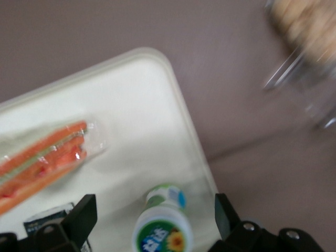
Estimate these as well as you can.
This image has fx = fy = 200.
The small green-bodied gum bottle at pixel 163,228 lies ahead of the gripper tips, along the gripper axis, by 16 mm.
